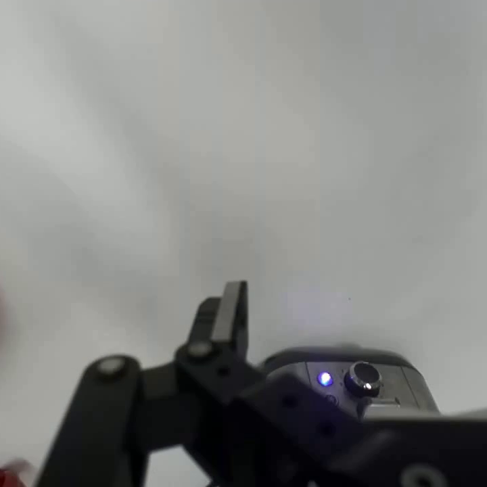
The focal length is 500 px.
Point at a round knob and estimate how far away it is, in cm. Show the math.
Location: (364, 376)
Edges: (345, 379), (381, 379)
Apparent size = 381 − 345 = 36 px
Physical size ≈ 2.7 cm
Depth = focal length × physical size ÷ apparent size = 500 × 2.7 ÷ 36 = 37.5 cm
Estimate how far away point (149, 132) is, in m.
0.313
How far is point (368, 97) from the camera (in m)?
0.324
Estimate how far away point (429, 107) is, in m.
0.334
